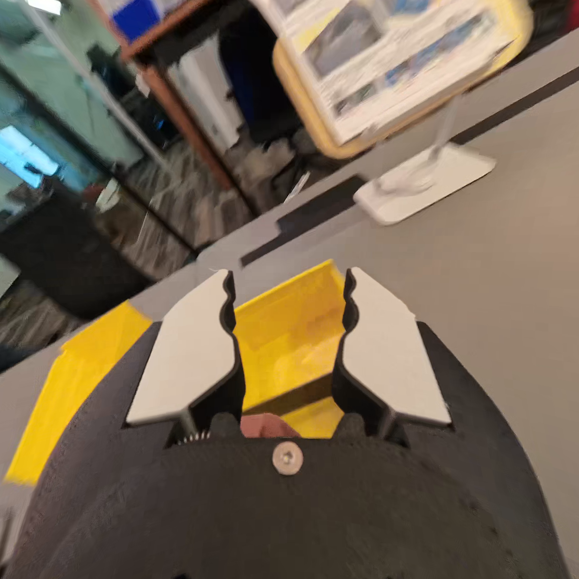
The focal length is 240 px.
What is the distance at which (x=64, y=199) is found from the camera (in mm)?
842

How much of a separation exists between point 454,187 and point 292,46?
0.379m

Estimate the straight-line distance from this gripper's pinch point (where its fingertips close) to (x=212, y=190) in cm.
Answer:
325.1

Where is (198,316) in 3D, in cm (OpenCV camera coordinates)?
(-3.4, 1.0, 9.1)

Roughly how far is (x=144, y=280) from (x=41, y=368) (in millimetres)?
424

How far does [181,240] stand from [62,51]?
9.427ft

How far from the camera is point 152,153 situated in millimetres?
3496

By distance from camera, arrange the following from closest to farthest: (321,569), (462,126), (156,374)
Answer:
(321,569), (156,374), (462,126)

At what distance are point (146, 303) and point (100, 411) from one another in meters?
0.776

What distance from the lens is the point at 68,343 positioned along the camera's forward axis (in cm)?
59.7

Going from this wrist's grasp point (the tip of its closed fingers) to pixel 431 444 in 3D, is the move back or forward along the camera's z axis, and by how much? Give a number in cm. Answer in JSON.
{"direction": "back", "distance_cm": 8.8}

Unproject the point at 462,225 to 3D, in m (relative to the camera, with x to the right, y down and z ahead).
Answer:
(0.297, -0.110, 0.416)

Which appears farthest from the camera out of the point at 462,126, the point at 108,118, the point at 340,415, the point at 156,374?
the point at 108,118

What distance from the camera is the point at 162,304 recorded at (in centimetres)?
68.9

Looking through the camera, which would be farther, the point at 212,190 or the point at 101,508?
the point at 212,190

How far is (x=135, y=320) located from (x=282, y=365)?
15.47 inches

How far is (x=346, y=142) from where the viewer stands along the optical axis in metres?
0.399

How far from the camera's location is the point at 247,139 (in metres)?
3.625

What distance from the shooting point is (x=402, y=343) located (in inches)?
3.14

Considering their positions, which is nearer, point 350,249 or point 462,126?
point 350,249

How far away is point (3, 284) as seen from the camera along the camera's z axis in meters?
4.213

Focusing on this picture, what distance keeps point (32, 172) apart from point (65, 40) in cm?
237.3

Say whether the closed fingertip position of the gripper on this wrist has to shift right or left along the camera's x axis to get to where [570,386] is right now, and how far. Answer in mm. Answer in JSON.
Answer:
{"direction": "right", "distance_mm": 290}

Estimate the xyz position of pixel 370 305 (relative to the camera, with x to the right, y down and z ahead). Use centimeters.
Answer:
(3.2, 0.6, 9.7)

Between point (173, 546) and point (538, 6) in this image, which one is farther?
point (538, 6)

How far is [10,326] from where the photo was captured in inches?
130.50

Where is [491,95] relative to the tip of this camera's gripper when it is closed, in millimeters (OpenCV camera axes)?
(490, -460, 446)
